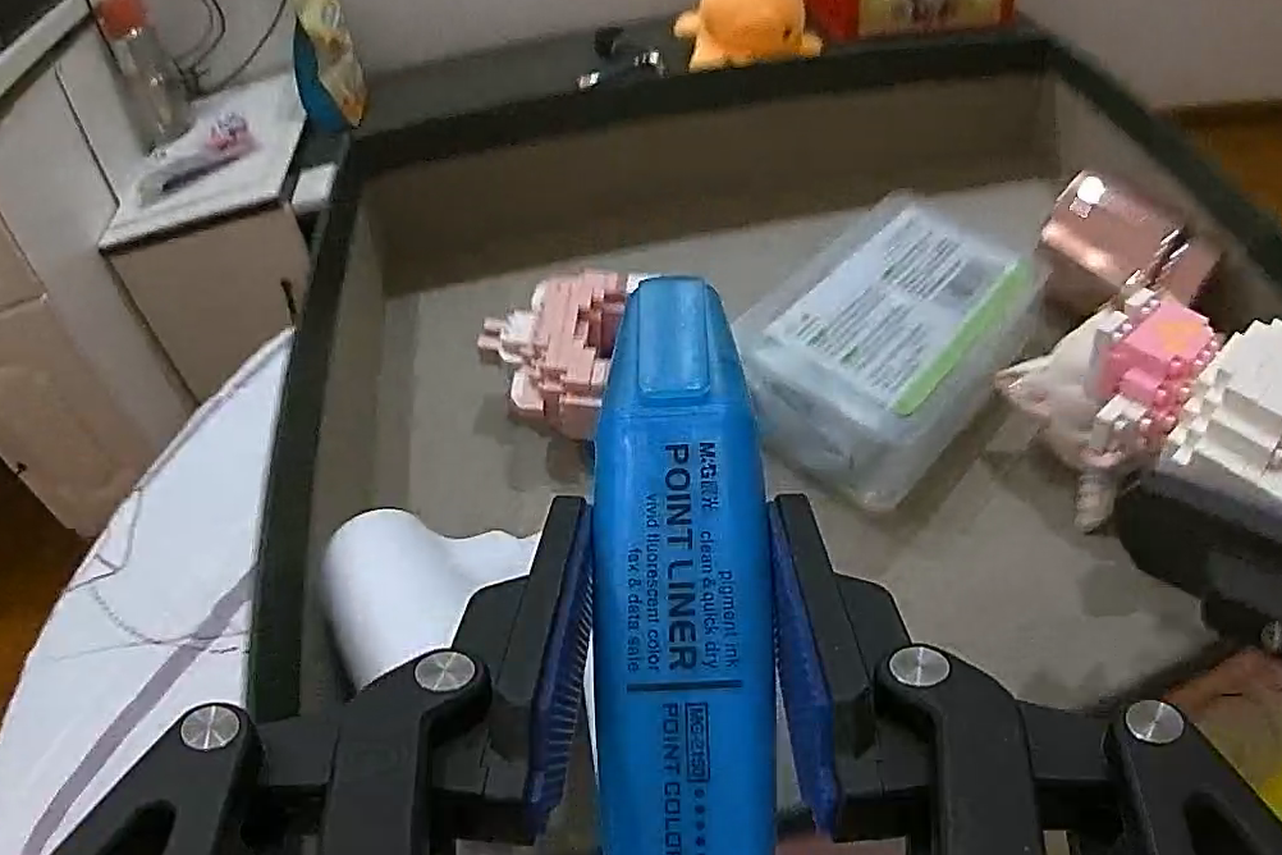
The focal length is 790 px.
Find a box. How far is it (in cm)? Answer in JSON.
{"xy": [870, 355], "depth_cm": 19.3}
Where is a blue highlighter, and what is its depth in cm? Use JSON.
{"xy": [678, 527], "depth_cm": 10.8}
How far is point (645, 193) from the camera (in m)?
0.28
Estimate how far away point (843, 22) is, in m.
1.09
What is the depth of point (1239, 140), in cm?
159.8
